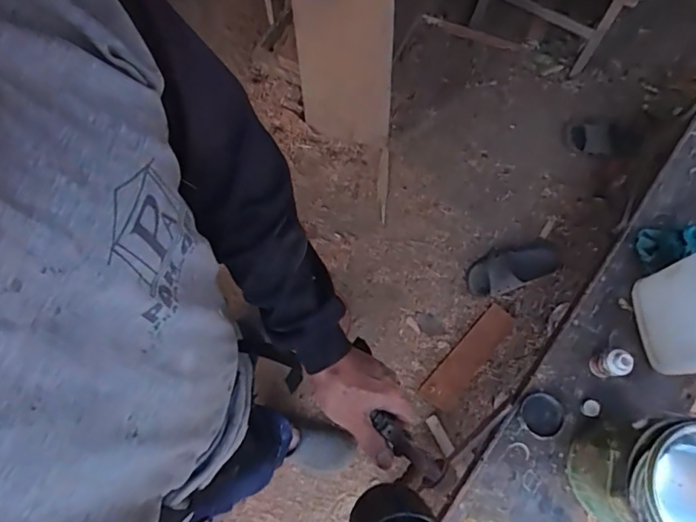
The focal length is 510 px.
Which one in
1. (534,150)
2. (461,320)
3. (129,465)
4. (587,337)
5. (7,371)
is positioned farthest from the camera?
(534,150)

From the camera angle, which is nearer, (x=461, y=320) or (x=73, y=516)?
(x=73, y=516)

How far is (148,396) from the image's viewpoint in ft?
1.069

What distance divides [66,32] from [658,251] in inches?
42.05

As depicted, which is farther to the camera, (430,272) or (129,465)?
(430,272)

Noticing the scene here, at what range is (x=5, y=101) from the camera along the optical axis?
0.683 feet

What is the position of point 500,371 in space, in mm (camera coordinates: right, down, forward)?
(429, 310, 1438)

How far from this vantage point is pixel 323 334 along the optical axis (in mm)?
489

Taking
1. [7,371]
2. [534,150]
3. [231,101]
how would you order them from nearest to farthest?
1. [7,371]
2. [231,101]
3. [534,150]

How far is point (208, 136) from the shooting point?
0.397 m

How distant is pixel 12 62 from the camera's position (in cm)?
21.0

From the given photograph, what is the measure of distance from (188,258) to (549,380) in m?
0.804

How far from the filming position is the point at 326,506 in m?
1.338

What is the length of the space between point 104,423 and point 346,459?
116.8 centimetres

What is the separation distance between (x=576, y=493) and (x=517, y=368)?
1.871 feet

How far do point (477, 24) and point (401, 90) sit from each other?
1.427ft

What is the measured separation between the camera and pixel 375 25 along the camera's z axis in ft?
4.845

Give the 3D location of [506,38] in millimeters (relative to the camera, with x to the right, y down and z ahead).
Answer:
(573, -806, 1847)

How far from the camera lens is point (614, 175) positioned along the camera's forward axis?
1454 mm

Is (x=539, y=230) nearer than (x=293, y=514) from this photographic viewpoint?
No

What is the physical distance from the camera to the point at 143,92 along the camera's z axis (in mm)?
277

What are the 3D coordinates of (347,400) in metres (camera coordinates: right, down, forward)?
(0.000, 0.132, 0.483)

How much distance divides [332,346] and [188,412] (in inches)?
6.12
